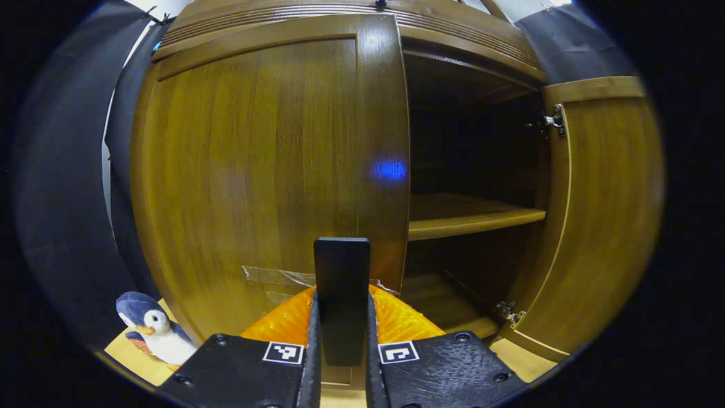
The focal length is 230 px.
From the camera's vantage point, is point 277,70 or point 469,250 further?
point 469,250

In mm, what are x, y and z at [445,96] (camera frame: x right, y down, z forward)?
(152, -213, 331)

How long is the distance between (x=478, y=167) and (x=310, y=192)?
1.287 feet

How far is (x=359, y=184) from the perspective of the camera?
0.143m

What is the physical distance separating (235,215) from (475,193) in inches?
17.34

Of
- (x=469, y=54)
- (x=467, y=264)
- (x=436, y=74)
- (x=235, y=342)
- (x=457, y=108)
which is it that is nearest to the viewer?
(x=235, y=342)

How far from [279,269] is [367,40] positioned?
0.208 metres

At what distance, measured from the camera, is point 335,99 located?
0.428ft

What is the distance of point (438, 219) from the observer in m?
0.232

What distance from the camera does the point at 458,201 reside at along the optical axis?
35.0cm

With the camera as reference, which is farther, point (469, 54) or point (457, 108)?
point (457, 108)

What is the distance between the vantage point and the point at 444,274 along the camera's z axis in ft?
1.818

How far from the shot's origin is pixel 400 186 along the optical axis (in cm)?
14.1

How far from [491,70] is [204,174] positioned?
33.2 cm

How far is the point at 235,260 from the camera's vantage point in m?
0.154

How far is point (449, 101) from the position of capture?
1.194 feet

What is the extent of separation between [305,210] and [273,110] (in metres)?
0.082

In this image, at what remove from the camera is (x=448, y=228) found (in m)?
0.204

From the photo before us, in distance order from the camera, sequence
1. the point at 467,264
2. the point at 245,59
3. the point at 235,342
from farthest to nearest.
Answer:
the point at 467,264
the point at 245,59
the point at 235,342

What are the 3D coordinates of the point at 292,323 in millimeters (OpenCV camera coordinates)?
(-33, 68, 91)

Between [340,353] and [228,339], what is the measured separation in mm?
88

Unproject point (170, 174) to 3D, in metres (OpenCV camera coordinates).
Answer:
(-0.160, -0.025, 0.131)
